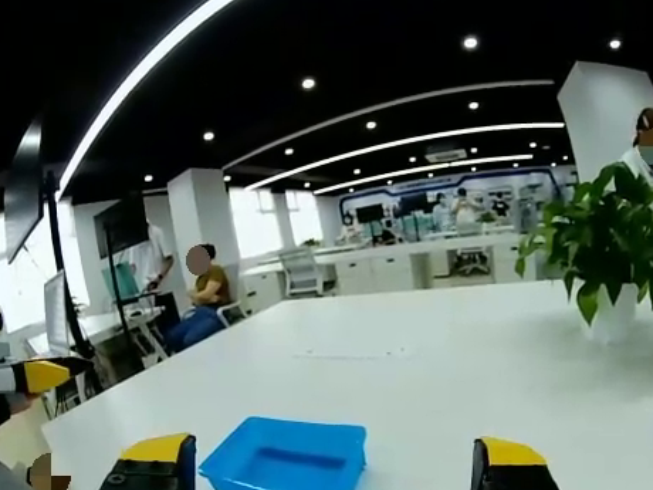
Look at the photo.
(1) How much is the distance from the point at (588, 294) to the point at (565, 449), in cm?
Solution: 28.3cm
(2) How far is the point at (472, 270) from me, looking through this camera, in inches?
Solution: 167.3in
